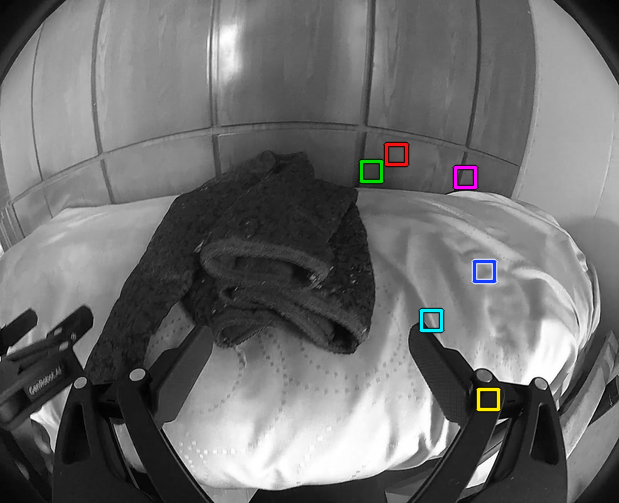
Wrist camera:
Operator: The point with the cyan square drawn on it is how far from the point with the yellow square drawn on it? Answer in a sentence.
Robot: My estimate is 221 millimetres.
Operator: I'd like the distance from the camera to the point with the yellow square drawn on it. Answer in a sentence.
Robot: That's 50 millimetres.
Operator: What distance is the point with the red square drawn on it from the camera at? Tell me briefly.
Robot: Maybe 645 millimetres.
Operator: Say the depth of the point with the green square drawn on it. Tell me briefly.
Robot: Estimated at 672 millimetres.
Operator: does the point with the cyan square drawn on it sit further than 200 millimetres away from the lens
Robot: yes
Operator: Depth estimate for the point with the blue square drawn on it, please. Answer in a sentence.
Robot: It's about 337 millimetres away.
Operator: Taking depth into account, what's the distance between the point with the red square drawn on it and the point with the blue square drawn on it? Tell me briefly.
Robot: Around 456 millimetres.
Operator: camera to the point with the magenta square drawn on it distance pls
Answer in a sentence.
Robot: It's about 707 millimetres away.
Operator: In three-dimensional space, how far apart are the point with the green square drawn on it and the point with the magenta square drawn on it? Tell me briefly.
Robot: Roughly 385 millimetres in a straight line.
